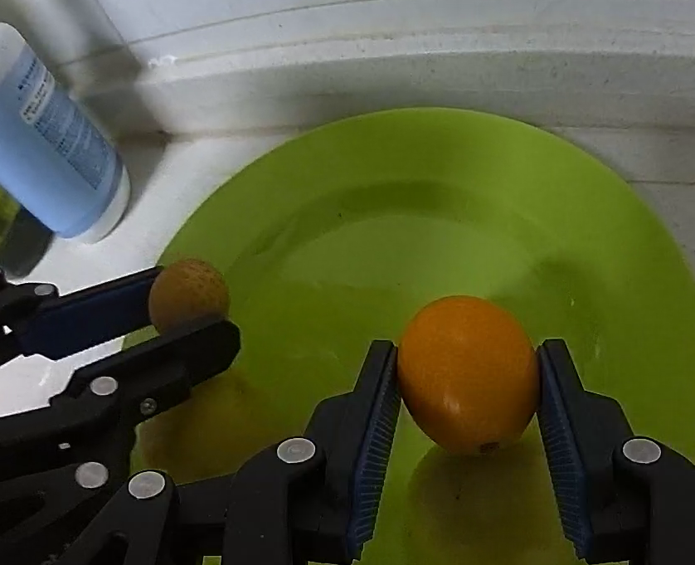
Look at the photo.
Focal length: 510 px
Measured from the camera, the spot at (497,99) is 20.1 cm away.
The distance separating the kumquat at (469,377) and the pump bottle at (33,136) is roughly 22.4 cm.
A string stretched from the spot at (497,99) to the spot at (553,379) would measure 14.4 cm.
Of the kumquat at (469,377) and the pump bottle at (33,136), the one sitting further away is the pump bottle.
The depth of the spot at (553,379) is 9.9 cm.
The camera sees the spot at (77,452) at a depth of 10.0 cm.
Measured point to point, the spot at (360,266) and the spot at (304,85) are 9.3 cm apart.
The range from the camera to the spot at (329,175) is 21.3 cm.
